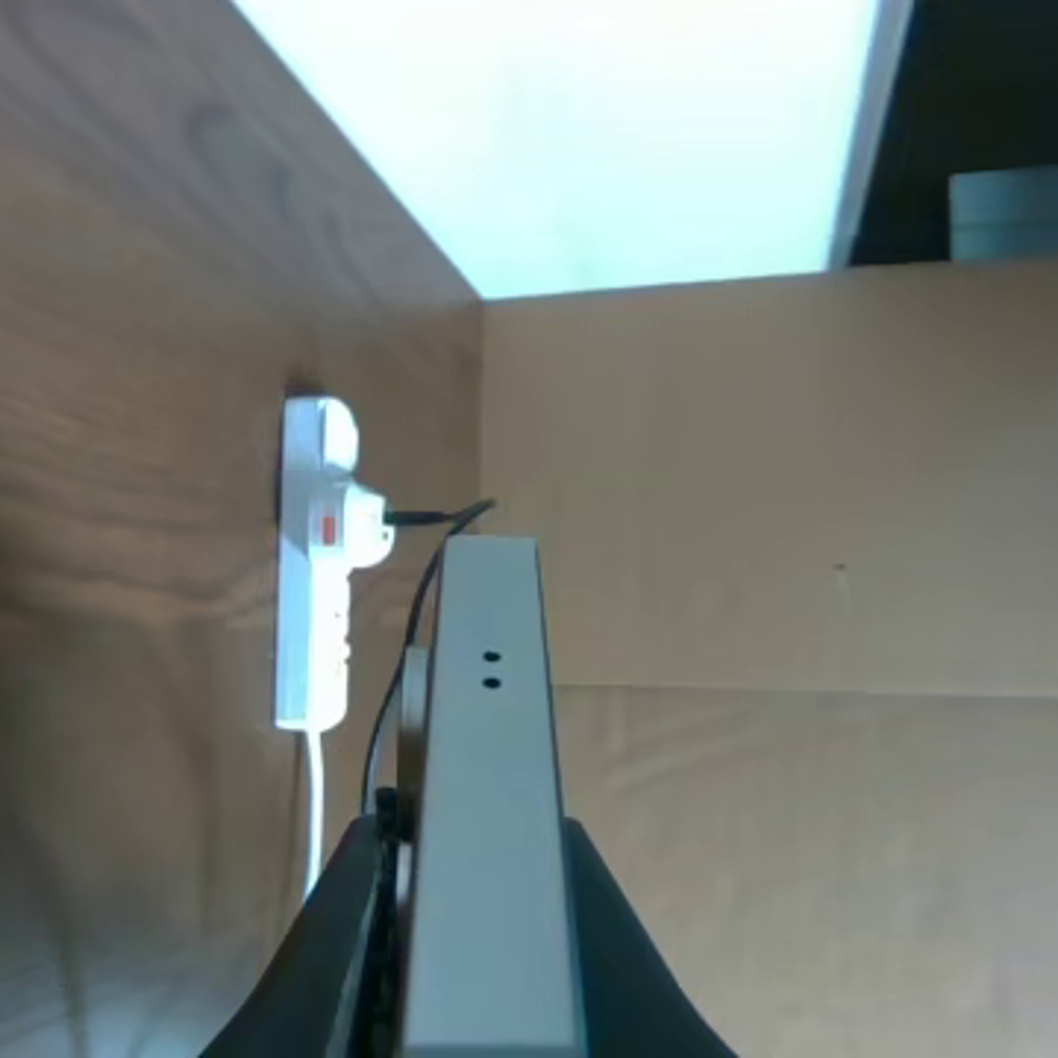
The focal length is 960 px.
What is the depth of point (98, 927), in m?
0.42
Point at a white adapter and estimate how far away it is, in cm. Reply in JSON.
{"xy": [336, 533], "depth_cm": 56.9}
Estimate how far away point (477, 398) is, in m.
1.02
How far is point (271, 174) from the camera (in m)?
0.59
